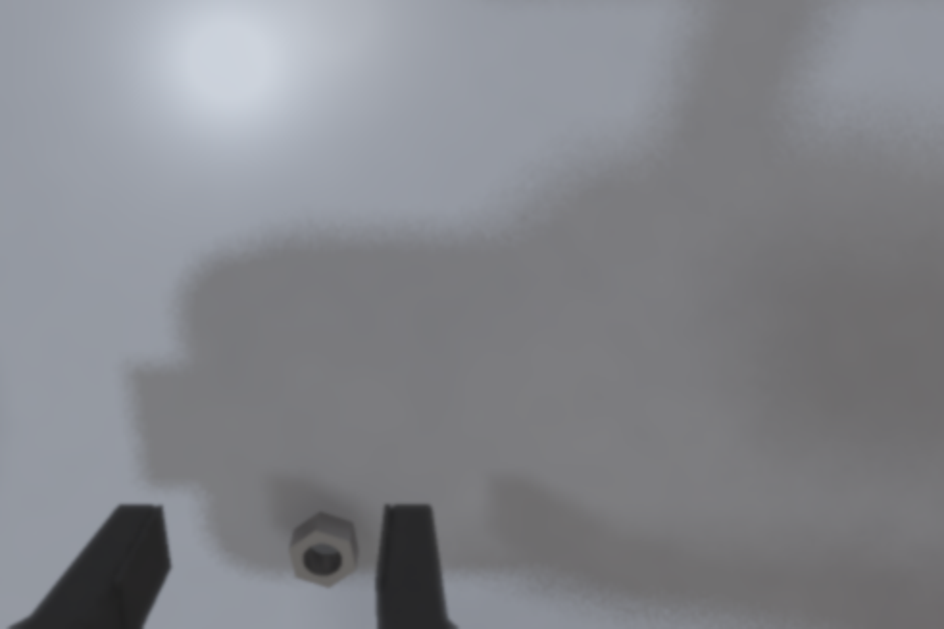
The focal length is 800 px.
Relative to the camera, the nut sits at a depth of 5.1 inches.
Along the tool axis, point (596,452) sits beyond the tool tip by 0.9 inches.
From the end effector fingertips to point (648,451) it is 2.3 inches.
